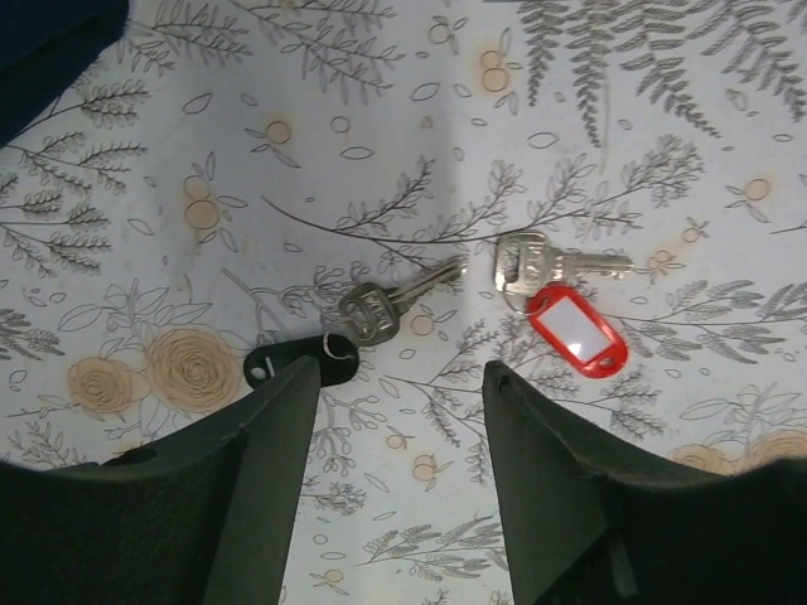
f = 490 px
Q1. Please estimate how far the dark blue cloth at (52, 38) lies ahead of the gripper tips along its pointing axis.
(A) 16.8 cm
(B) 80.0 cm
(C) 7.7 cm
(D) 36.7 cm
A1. C

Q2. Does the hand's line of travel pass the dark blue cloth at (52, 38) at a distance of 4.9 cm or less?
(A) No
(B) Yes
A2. A

